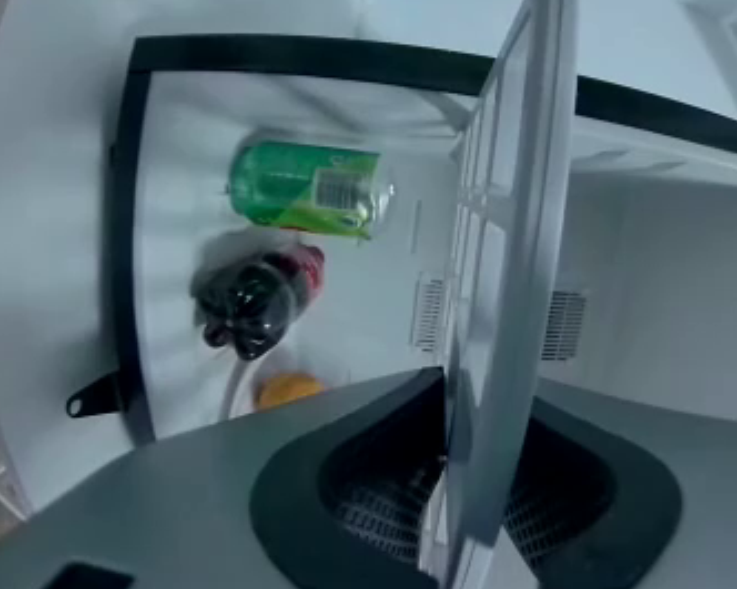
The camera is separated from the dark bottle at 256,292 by 8.5 inches.
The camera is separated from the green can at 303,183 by 8.5 inches.
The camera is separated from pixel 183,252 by 8.3 inches.
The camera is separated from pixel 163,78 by 5.9 inches.
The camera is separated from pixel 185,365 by 9.3 inches.
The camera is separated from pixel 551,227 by 2.1 inches.
